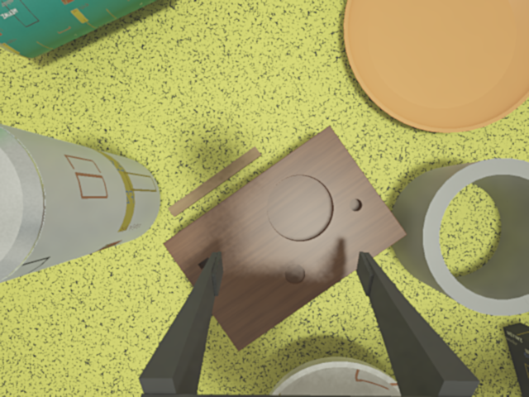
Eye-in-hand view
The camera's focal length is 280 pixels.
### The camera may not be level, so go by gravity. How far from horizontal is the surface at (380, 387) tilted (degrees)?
46

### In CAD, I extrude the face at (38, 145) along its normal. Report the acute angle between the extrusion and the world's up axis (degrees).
89

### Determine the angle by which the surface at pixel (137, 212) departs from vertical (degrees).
0

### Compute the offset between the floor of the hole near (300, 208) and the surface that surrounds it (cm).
0.6

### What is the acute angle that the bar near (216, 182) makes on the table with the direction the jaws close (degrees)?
35

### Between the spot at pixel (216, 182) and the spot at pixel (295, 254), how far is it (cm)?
8.2

